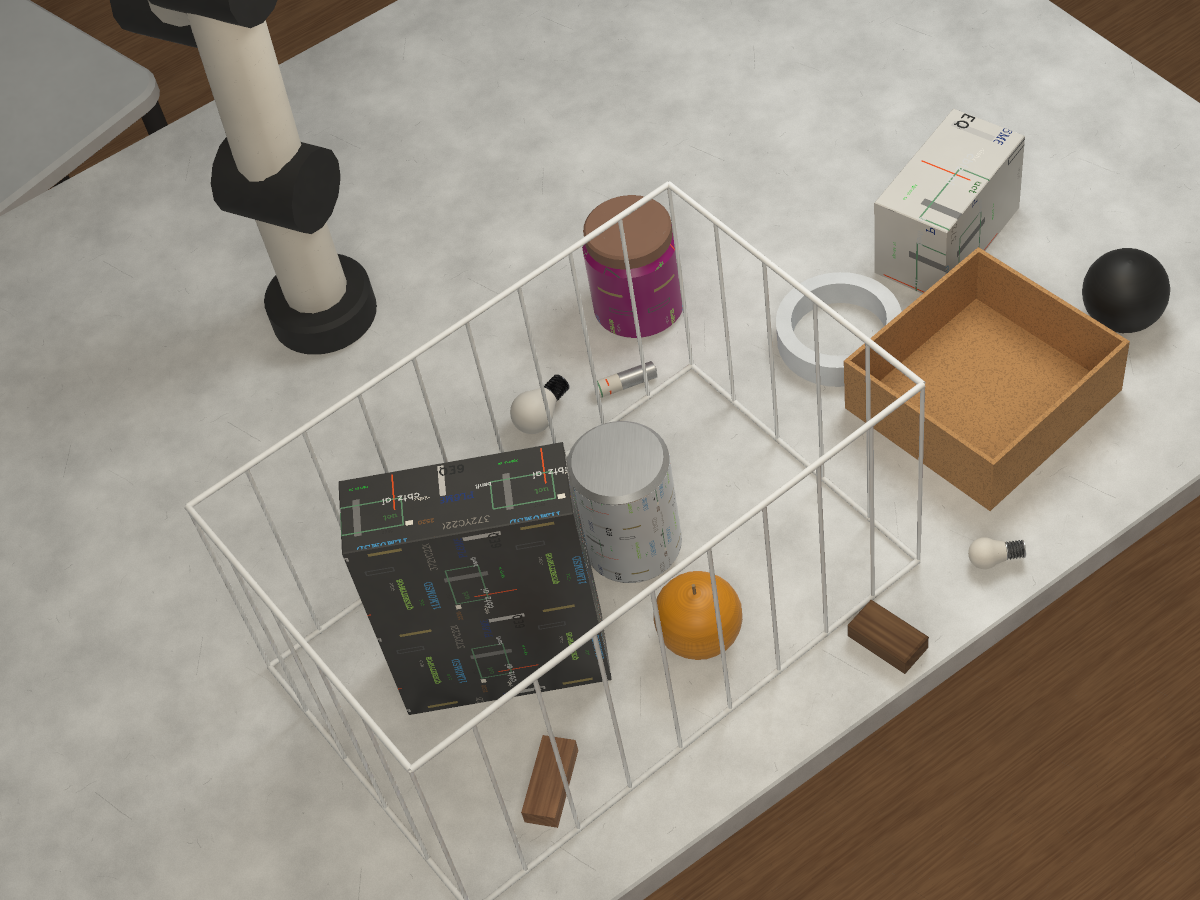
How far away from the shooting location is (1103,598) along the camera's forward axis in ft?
7.535

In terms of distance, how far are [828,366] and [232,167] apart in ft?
1.600

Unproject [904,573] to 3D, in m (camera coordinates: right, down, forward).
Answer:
(0.223, 0.090, 1.374)

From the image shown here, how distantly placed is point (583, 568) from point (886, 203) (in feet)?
1.445

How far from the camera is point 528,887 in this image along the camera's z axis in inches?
49.86

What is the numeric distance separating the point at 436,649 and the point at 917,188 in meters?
0.541

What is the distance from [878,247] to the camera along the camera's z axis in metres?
1.529

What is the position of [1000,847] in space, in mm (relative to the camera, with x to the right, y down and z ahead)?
(452, 449, 2120)

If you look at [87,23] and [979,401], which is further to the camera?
[87,23]

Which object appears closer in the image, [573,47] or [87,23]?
[573,47]

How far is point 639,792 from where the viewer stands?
129.9 centimetres

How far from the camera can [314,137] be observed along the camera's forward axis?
68.51 inches

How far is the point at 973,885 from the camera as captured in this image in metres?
2.097

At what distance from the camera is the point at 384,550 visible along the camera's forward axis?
1.193 meters

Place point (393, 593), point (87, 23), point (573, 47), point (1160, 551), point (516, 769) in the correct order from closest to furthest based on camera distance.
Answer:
point (393, 593)
point (516, 769)
point (573, 47)
point (1160, 551)
point (87, 23)

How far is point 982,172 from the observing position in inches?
58.87

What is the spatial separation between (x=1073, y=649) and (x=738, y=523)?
3.970ft
